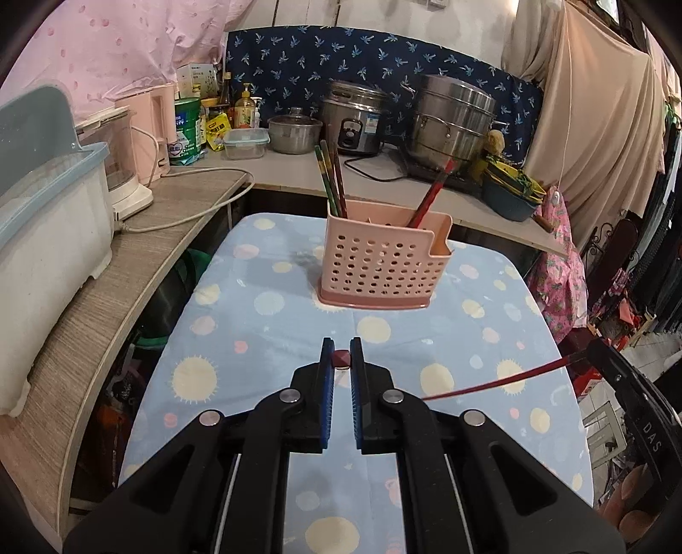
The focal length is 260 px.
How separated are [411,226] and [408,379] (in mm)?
212

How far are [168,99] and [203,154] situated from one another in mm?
319

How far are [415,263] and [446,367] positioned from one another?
0.157m

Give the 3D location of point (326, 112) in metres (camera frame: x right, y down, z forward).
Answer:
(-0.053, -0.561, 0.773)

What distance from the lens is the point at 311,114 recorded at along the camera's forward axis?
100.2 centimetres

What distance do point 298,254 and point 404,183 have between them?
1.481ft

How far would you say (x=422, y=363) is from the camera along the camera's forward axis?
33.9 centimetres

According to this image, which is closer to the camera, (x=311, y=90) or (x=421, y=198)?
(x=421, y=198)

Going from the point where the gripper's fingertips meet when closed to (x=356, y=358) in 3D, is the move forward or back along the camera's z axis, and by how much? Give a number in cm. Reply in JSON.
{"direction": "back", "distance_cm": 2.6}

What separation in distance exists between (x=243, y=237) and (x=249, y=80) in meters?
0.922

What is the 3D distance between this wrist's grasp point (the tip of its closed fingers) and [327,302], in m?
0.267

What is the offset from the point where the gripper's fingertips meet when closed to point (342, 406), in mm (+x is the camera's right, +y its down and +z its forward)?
(1, 118, 151)

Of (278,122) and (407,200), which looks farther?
(278,122)

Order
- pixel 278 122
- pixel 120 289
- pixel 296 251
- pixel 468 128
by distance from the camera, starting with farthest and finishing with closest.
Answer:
pixel 278 122
pixel 468 128
pixel 296 251
pixel 120 289

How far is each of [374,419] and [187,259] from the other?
26.36 inches

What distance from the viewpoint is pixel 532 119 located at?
2.594ft

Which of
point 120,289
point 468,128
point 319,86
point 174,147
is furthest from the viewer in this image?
point 319,86

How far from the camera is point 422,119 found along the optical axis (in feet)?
2.290

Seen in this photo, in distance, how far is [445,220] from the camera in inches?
14.91

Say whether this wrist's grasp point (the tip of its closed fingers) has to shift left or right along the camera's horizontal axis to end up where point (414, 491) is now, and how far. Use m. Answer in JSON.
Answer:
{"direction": "right", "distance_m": 0.016}

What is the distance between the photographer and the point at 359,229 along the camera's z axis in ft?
1.031

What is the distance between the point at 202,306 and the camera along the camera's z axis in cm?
35.4

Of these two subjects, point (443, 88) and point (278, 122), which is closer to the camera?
point (443, 88)

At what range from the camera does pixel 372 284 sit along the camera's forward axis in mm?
378

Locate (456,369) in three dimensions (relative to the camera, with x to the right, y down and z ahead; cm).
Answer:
(16.5, 13.4, 33.7)

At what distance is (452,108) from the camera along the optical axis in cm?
61.9

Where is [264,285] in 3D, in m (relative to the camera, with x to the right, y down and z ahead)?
(-0.123, 0.014, 0.406)
